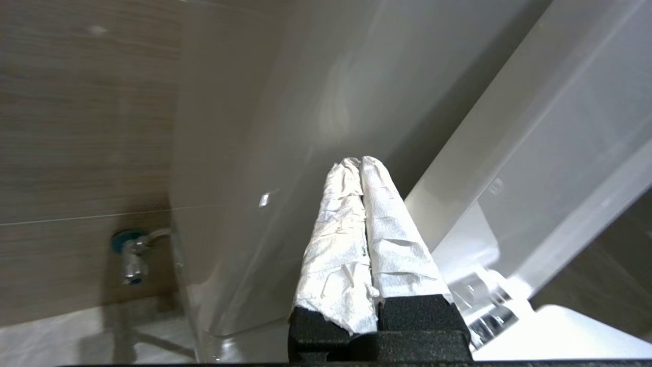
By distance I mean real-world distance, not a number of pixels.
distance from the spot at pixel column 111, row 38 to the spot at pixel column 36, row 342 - 0.539 m
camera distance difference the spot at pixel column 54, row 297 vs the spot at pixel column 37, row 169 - 0.168 m
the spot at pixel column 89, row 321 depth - 0.576 m
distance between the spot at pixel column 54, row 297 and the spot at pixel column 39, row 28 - 0.452 m
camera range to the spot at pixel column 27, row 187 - 0.370 m
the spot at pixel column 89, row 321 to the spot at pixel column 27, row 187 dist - 0.323 m
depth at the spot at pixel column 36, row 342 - 0.537 m
